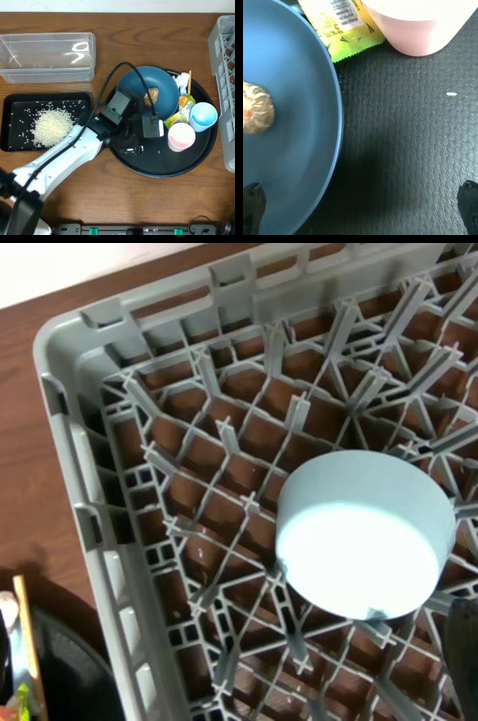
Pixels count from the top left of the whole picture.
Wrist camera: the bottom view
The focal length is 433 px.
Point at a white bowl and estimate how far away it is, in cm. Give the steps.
Position in the image: (365, 535)
Edges: (278, 507), (444, 562)
Apparent size = √((444 − 278)² + (562 − 507)²) = 175 px
True size ≈ 10.4 cm
Depth = focal length × true size ÷ apparent size = 433 × 10.4 ÷ 175 = 25.7 cm
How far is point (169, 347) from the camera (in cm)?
37.7
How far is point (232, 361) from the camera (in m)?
0.377
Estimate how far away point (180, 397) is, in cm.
38.1
